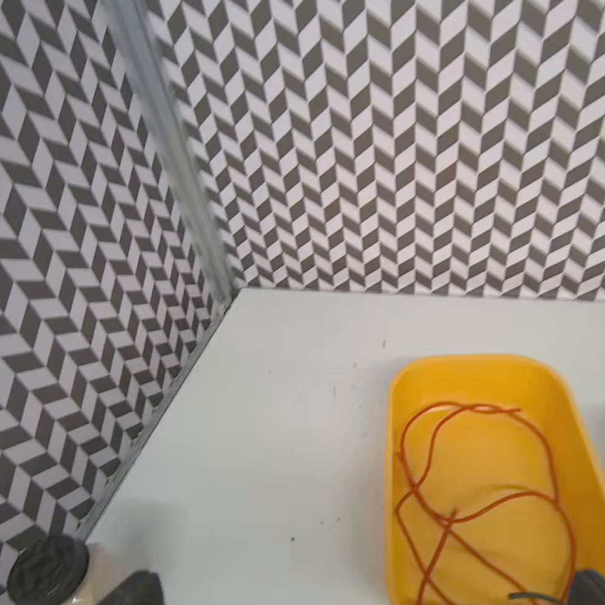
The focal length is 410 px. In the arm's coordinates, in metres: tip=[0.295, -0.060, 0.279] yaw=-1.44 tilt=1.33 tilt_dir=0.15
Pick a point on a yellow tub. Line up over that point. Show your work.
Yellow tub: pixel (488, 454)
Where the gripper would land: below the image
Gap right in the image ~ 0.120 m
Gap up in the image ~ 0.214 m
Image right, in the arm's axes = (cos(yaw), sin(yaw)) = (cos(-1.44), sin(-1.44)) = (0.130, -0.991)
Image up, in the arm's axes = (-sin(yaw), cos(yaw)) = (0.991, 0.130)
Move = gap right * image right + gap up * image up = 0.120 * (0.130, -0.991) + 0.214 * (0.991, 0.130) = (0.228, -0.091) m
Target = tip + move = (0.295, -0.060) + (0.228, -0.091) = (0.523, -0.151) m
Length of the move = sqrt(0.228**2 + (-0.091)**2) = 0.245 m
Lined up before the move (within 0.02 m)? 0.245 >= 0.02, so no
